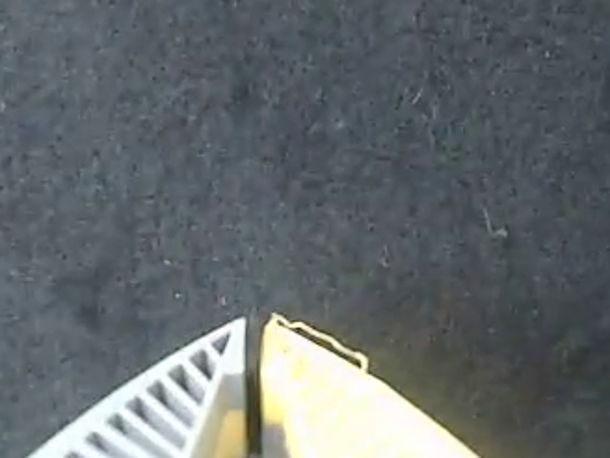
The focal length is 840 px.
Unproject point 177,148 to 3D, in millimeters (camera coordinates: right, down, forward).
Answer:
(-25, -16, 168)

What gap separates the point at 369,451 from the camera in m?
0.102

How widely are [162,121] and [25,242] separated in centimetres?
3.6

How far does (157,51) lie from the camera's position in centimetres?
17.4

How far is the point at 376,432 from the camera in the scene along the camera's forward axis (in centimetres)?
10.5

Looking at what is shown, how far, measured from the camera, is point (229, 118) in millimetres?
168

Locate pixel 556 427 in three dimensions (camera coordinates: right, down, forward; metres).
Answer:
(0.043, 0.033, 0.146)

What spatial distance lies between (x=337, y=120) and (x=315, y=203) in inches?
0.68

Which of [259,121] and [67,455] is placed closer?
[67,455]

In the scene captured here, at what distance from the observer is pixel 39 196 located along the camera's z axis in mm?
170

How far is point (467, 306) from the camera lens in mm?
152

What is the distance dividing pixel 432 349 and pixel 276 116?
5.4 centimetres

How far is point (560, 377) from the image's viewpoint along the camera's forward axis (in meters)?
0.148

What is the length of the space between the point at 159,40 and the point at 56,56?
0.022 metres

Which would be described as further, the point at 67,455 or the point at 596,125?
the point at 596,125

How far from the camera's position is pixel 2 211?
17.0cm

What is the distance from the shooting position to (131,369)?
15.8 cm

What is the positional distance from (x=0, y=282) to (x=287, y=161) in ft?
0.201

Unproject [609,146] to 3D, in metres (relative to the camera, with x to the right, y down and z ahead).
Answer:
(0.056, -0.015, 0.156)

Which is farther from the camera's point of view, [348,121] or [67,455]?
[348,121]

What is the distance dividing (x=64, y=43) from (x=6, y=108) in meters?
0.018
